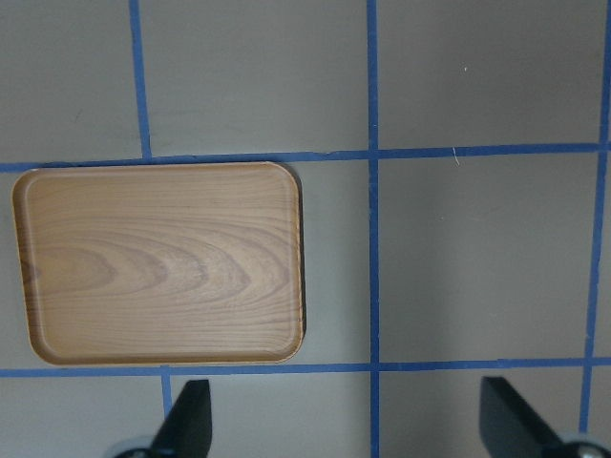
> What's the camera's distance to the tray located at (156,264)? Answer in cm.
49.2 cm
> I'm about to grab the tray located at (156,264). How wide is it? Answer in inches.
12.3 in
